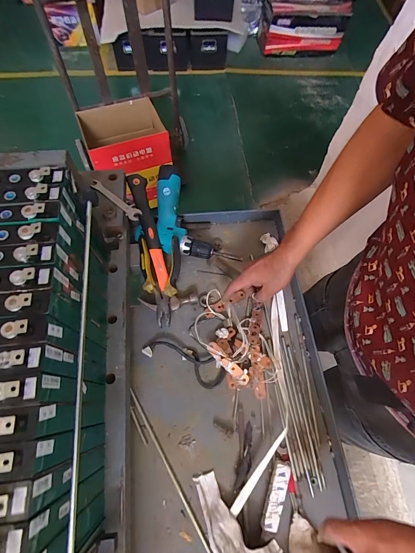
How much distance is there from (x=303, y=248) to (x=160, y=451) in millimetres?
450

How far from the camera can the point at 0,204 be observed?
0.360 meters

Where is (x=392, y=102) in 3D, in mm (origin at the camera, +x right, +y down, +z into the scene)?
(201, -189, 313)

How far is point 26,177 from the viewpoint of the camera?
382mm

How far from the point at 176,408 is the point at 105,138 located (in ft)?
4.319

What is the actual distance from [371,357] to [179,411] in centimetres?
37.2

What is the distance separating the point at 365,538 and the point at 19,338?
18.29 inches

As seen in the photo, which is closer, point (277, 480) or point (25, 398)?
point (25, 398)

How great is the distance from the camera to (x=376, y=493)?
95.5 cm

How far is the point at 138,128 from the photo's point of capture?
1441 mm

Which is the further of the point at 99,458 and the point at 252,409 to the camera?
the point at 252,409

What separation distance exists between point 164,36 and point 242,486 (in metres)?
2.397

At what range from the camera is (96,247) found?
518mm

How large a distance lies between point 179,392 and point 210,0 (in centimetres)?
236.3

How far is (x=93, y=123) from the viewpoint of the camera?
1256mm

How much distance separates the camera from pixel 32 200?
36.1 cm

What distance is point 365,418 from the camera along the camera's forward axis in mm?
491

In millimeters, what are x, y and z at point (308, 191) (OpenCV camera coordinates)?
(521, -438, 1456)

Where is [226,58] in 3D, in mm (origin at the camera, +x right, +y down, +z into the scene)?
(154, -1744, 2292)

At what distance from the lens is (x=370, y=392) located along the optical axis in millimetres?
377

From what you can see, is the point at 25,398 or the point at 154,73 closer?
the point at 25,398

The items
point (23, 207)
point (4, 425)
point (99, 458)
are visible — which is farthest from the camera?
point (99, 458)

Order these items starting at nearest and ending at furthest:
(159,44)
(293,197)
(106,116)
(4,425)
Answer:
1. (4,425)
2. (106,116)
3. (293,197)
4. (159,44)
